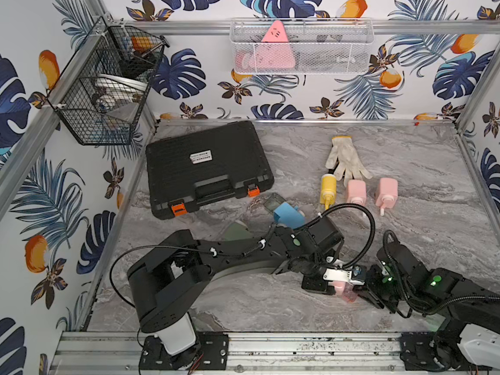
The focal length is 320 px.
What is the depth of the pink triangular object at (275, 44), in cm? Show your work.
Real size ≈ 13.6 cm
Edge pixels: (275, 20), (275, 69)
Apparent size = 69 − 20 = 49 px
Depth = focal length × real size ÷ apparent size = 320 × 13.6 ÷ 49 = 88.8 cm
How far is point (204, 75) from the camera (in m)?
1.125
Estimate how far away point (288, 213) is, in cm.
94.2
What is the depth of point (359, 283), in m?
0.712
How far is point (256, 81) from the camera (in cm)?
114.9
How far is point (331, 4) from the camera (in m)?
0.920
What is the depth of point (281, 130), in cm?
123.1
